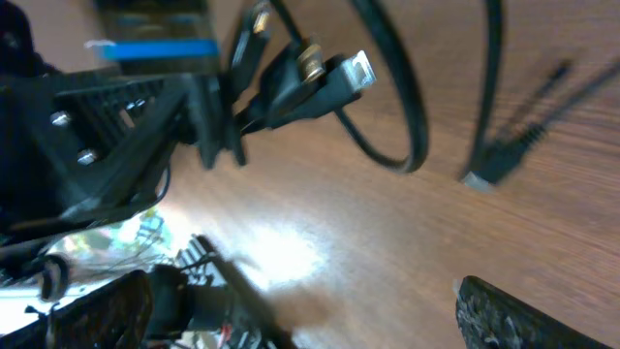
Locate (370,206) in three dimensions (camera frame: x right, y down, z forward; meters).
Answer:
(0.075, 0.038, 0.375)

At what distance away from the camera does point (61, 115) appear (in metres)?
0.142

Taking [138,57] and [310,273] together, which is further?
[310,273]

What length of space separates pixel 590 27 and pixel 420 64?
6.21 inches

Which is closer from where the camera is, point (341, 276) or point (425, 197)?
point (425, 197)

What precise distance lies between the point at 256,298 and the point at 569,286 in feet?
1.216

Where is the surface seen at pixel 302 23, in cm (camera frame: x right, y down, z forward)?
(-0.9, -29.9, 62.3)

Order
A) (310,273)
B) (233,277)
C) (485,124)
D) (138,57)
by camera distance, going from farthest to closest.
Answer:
(233,277) > (310,273) > (485,124) > (138,57)

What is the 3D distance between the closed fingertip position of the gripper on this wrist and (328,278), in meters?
0.305

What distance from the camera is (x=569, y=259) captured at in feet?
0.774

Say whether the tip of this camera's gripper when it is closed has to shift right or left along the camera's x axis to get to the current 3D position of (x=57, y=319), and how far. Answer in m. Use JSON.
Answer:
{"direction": "left", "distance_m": 0.050}

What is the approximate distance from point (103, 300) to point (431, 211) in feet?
1.000

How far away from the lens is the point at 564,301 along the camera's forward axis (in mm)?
231

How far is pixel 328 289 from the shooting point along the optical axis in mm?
379

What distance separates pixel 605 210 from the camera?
0.231 m

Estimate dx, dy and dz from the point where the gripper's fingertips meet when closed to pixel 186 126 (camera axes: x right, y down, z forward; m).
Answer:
(-0.061, -0.059, 0.063)

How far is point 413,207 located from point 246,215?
0.999 ft

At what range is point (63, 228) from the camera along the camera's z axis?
0.145 meters

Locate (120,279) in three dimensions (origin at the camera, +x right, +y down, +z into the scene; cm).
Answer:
(-4.9, 2.8, 8.2)

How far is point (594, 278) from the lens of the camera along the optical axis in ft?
0.734

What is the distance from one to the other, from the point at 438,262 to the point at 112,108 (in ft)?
0.957

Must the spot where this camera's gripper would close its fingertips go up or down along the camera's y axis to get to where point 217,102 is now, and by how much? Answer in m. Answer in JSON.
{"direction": "up", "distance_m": 0.070}

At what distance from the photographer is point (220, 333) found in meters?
0.438

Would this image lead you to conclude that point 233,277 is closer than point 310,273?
No

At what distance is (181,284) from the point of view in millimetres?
392

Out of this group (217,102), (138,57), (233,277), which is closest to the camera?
(138,57)
